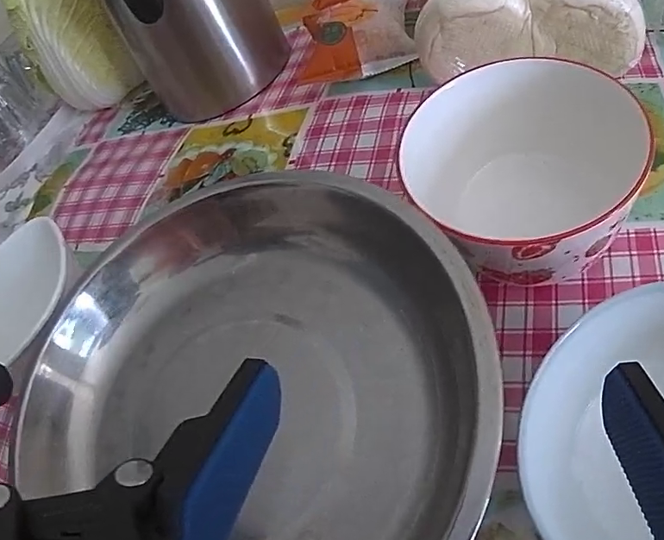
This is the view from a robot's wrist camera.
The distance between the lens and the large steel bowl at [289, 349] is 23.6 cm.
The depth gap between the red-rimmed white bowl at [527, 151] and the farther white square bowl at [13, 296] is 7.0 cm.
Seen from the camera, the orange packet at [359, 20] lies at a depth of 35.5 cm.
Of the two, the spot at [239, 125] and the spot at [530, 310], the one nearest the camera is the spot at [530, 310].
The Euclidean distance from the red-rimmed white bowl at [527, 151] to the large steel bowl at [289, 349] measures 16.3 cm.
